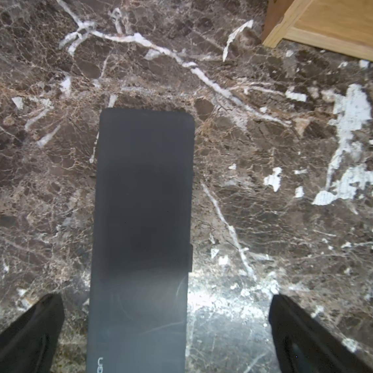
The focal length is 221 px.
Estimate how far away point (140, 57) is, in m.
0.183
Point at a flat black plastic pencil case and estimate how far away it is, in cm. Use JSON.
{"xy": [143, 195], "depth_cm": 15.3}
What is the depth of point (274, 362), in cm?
18.0
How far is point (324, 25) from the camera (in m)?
0.168
